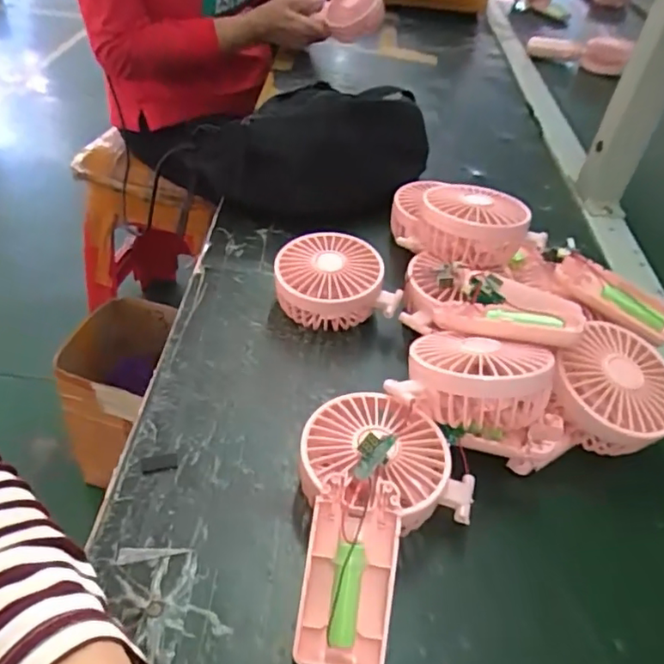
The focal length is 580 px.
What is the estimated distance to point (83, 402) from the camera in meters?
0.936

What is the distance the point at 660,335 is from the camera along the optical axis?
435mm

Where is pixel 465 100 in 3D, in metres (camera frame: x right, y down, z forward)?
(0.209, -0.364, 0.927)

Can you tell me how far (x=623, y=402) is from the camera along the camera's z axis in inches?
14.66

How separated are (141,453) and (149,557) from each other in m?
0.074

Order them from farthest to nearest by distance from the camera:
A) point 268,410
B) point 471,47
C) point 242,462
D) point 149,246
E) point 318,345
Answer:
point 149,246
point 471,47
point 318,345
point 268,410
point 242,462

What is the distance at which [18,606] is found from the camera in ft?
0.690

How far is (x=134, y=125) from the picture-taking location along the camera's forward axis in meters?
0.945

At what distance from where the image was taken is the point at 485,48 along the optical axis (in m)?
1.085

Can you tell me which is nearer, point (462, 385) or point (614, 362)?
point (462, 385)

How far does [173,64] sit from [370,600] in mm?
857

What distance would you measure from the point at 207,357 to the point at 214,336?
0.088ft

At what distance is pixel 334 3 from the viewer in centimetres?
90.5

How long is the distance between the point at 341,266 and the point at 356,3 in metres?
0.611

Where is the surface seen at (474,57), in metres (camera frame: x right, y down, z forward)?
(0.259, -0.499, 1.077)

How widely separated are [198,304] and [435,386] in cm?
23.2

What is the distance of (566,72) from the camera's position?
3.605ft

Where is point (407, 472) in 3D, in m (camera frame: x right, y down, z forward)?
(0.044, 0.083, 0.337)

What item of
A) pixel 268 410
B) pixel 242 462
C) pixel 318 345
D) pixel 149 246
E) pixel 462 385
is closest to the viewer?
pixel 462 385

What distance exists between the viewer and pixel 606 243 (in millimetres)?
623

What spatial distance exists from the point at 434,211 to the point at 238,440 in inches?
9.48

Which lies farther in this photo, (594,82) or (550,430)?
(594,82)

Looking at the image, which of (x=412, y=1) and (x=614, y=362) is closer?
(x=614, y=362)
